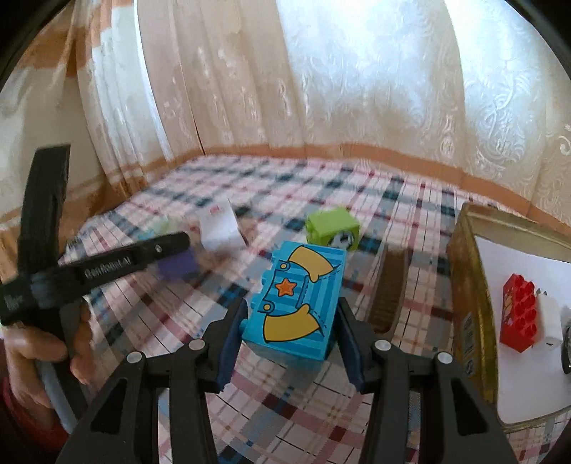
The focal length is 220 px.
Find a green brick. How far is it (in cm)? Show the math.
Position in the image: (334, 228)
Edges: (305, 221), (360, 232)
Apparent span = √((360 - 305)² + (232 - 221)²) = 56 px
Physical span ≈ 5.0 cm
Depth = focal length · physical span / apparent span = 220 · 5.0 / 56 = 19.6 cm
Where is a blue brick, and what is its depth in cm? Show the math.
Position in the image: (296, 296)
Edges: (260, 291), (337, 306)
Apparent span = √((337 - 260)² + (306 - 291)²) = 78 px
Physical span ≈ 3.8 cm
Depth = focal length · physical span / apparent span = 220 · 3.8 / 78 = 10.7 cm
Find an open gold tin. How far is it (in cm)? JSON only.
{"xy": [471, 286], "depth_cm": 11.3}
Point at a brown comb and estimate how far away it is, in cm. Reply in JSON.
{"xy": [389, 286], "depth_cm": 15.1}
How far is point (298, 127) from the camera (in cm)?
35.5
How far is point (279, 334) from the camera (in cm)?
9.1
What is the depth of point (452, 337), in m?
0.121
